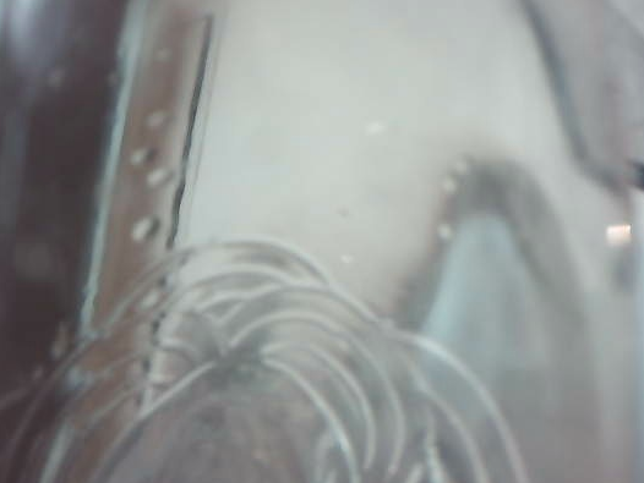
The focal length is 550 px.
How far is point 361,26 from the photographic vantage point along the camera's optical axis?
12.70 inches

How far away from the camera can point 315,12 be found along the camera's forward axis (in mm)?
329

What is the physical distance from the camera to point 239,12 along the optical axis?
1.086ft

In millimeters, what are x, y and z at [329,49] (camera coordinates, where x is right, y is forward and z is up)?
(5, 323, 112)

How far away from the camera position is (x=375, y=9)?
1.060ft

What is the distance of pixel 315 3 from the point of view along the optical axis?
33.0cm

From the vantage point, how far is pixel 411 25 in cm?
31.6

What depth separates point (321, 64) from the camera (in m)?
0.321

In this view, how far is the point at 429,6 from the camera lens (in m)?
0.315

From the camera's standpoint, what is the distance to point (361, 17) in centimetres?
32.4
